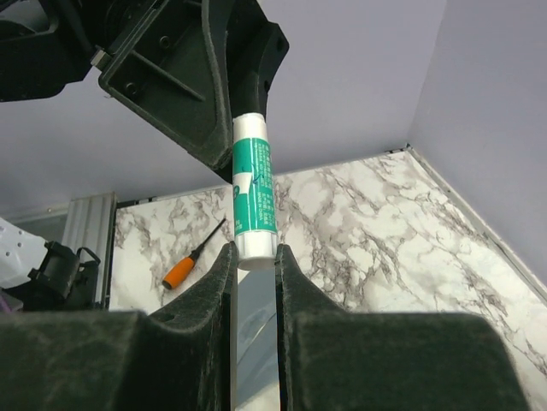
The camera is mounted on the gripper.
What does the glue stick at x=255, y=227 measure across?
1.7 centimetres

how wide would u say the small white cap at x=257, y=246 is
1.5 centimetres

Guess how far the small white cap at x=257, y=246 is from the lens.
13.5 centimetres

